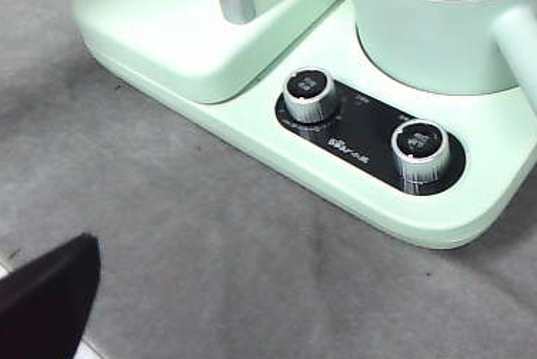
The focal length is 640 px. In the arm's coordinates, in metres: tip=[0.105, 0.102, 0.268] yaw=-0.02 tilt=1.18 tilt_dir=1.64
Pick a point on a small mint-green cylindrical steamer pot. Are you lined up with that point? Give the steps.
Small mint-green cylindrical steamer pot: pixel (497, 32)
Where the gripper would land, going straight down: below the picture
Gap right in the picture ≈ 0.064 m
Gap up in the picture ≈ 0.213 m
Picture right, in the arm's axes = (cos(yaw), sin(yaw)) = (cos(-0.02), sin(-0.02)) = (1.000, -0.020)
Picture up, in the arm's axes = (-sin(yaw), cos(yaw)) = (0.020, 1.000)
Move = gap right × picture right + gap up × picture up = 0.064 × (1.000, -0.020) + 0.213 × (0.020, 1.000) = (0.068, 0.212) m
Goal = tip + move = (0.105, 0.102) + (0.068, 0.212) = (0.173, 0.314) m
Length of the move = √(0.068² + 0.212²) = 0.223 m
Lined up (within 0.02 m)? 0.223 ≥ 0.02, so no
